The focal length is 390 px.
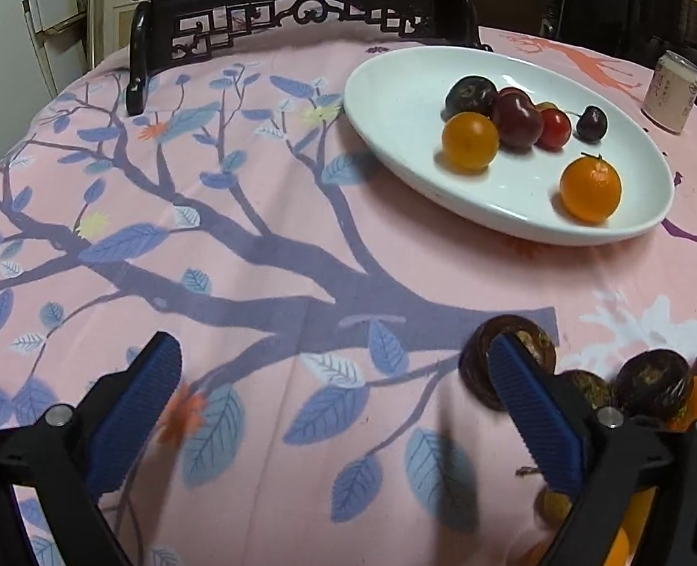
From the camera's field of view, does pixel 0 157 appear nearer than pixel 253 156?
No

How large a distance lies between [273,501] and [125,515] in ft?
0.193

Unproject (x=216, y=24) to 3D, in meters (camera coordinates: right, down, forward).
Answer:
(-0.137, -0.261, 0.322)

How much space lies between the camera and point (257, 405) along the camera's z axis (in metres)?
0.147

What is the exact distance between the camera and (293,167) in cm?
23.7

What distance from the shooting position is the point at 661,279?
195mm

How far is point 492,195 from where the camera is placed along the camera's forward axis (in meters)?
0.222

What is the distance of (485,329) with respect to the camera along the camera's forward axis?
0.155m

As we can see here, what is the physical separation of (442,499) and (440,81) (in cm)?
32.0

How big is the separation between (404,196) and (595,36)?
1105 mm

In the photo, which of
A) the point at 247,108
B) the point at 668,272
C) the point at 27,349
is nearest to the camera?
the point at 27,349

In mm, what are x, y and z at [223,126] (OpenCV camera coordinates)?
(-95, -117, 270)

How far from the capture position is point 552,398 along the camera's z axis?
0.083m

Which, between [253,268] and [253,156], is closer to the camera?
[253,268]

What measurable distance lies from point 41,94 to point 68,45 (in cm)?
21.2

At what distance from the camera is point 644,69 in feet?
1.555

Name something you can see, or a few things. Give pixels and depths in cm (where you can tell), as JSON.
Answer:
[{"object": "pink tablecloth", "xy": [269, 265], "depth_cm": 19.1}, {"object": "pale cylindrical can", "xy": [671, 99]}, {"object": "smooth white oval plate", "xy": [397, 119], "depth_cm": 26.9}]

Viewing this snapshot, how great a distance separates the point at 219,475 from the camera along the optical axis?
5.08 inches
